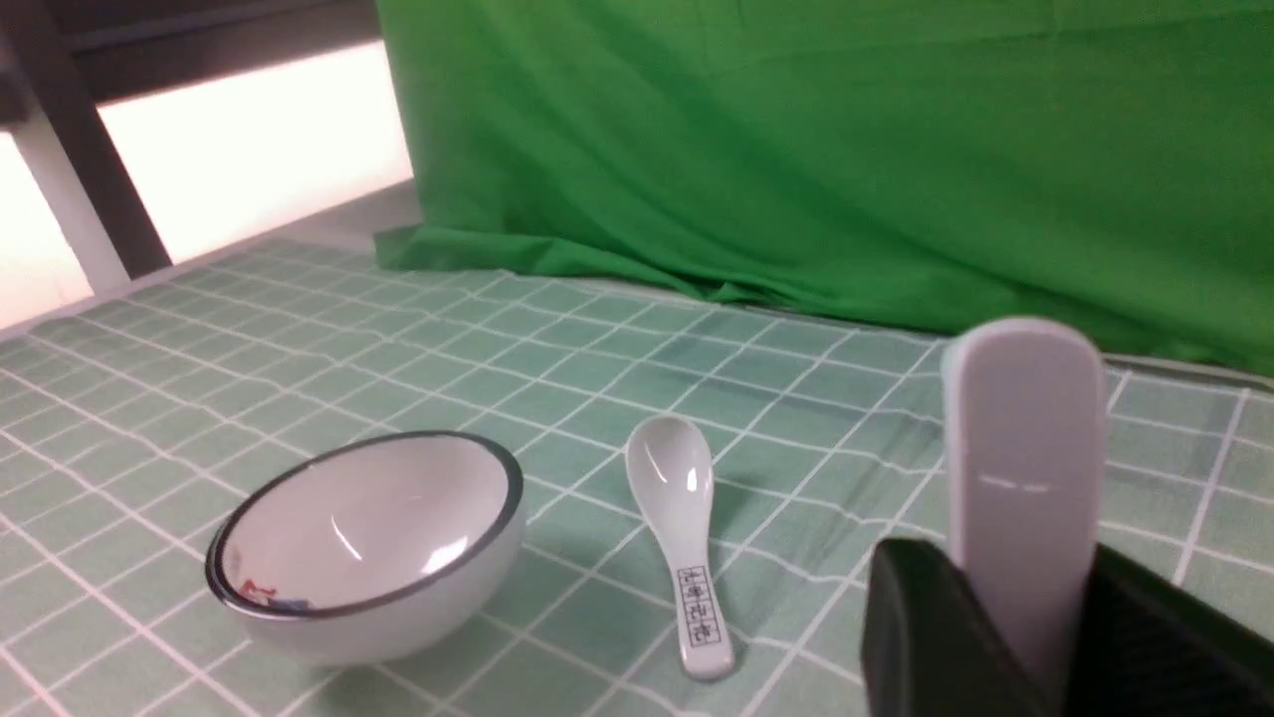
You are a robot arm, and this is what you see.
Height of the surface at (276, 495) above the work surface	50 millimeters
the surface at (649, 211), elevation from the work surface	50 millimeters
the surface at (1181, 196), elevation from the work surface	81 millimeters
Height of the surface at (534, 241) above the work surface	24 millimeters
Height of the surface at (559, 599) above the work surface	0 millimeters
